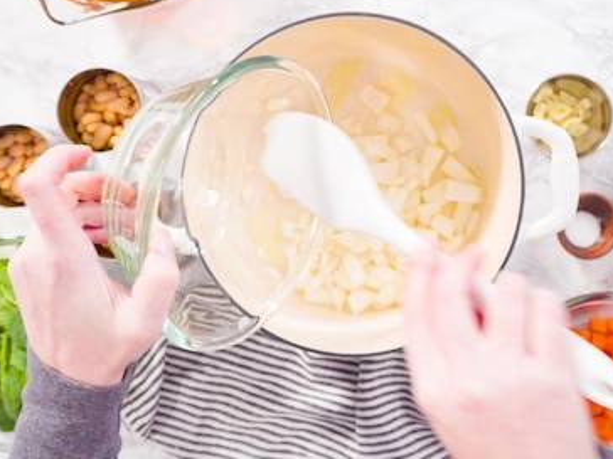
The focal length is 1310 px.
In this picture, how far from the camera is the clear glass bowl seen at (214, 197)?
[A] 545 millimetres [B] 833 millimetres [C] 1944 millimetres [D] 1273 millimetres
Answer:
B
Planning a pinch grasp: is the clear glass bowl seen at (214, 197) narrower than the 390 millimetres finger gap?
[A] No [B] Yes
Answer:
B
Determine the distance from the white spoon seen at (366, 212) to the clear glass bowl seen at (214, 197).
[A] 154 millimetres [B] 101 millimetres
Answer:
B
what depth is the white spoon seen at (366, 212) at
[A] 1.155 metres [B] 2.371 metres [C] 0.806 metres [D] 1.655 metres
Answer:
C
